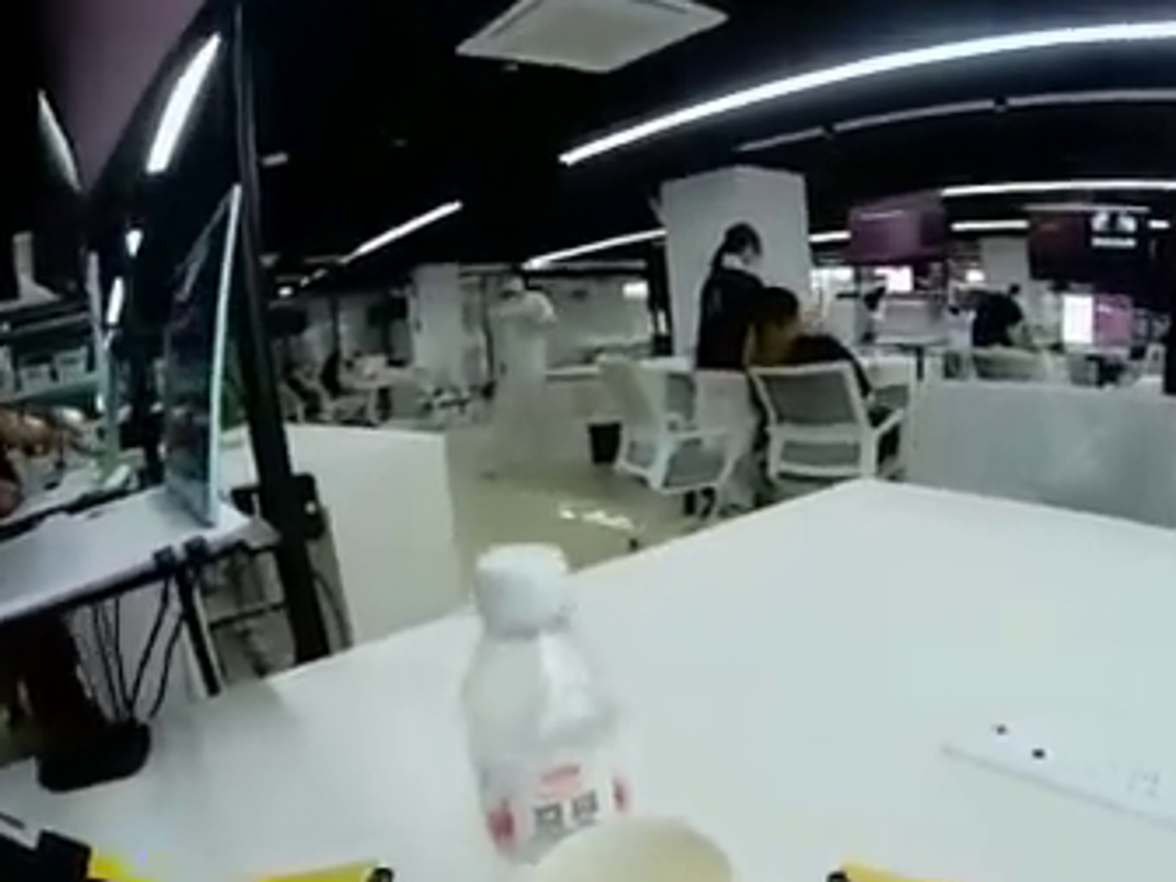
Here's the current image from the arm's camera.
After applying np.flipud to the image, which would appear higher, the white power strip or the white cap seen at column 523, row 593?

The white power strip.

If a loop walks image rows from top to bottom, which of the white power strip or the white cap seen at column 523, row 593 does it hit first?

The white cap.

If a robot told to pick up whichever of the white power strip or the white cap seen at column 523, row 593 is on the left grabbed the wrong one, which did it grab?

The white power strip.

Would the camera flash's light be weaker by the time it reached the white power strip than at the white cap seen at column 523, row 593?

Yes.

Does the white power strip come before or after the image centre in a right-to-left scan?

Before.

